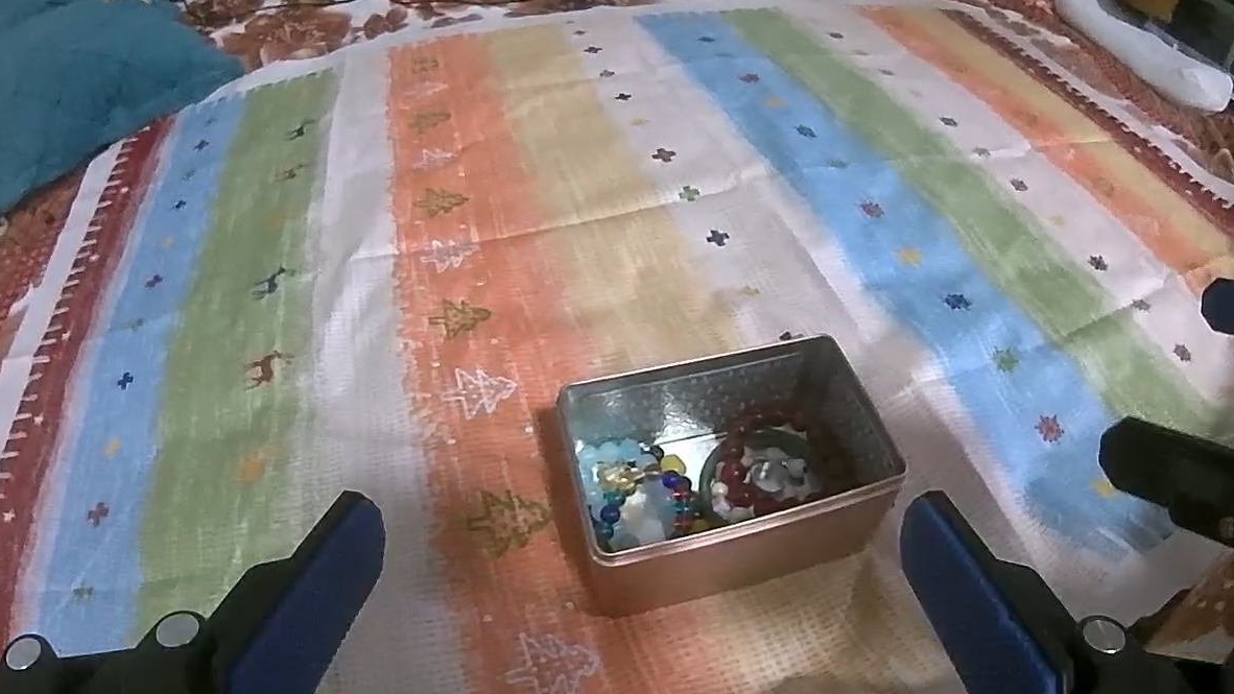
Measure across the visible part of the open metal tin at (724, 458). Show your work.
Actual size ~ 11.0 cm
Endpoints: (702, 358), (752, 584)
Size in the image = sqrt((752 - 702)**2 + (584 - 358)**2) = 231 px
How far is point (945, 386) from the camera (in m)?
0.36
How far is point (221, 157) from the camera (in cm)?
54.9
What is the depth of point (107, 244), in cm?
46.1
